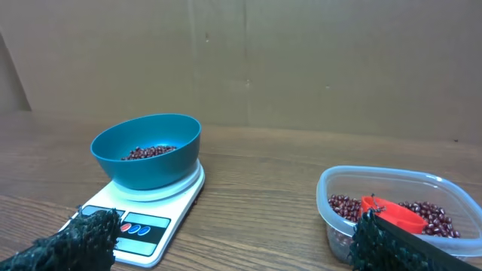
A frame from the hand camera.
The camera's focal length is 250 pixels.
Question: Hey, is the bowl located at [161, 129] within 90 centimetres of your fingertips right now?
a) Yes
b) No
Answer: a

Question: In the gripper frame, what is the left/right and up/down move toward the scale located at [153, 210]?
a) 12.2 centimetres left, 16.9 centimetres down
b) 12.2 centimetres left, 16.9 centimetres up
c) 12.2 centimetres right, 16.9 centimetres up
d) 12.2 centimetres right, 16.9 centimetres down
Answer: a

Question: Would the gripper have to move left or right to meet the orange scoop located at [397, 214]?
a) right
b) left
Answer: a

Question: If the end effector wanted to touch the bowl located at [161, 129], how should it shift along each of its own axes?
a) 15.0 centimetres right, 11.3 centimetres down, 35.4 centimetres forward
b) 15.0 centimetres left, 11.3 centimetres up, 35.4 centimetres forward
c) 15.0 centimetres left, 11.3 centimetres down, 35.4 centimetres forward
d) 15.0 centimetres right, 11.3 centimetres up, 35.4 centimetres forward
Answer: c

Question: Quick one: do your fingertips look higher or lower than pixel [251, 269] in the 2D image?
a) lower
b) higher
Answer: b

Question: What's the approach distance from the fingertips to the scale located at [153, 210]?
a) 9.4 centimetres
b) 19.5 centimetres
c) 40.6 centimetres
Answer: b

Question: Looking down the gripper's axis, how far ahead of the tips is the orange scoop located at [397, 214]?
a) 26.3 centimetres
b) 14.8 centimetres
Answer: b

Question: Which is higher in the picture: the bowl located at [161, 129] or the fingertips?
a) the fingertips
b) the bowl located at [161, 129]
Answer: b

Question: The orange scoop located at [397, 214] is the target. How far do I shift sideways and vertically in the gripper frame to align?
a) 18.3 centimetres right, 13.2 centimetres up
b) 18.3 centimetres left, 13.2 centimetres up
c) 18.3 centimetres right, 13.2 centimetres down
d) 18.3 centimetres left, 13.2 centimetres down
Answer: c

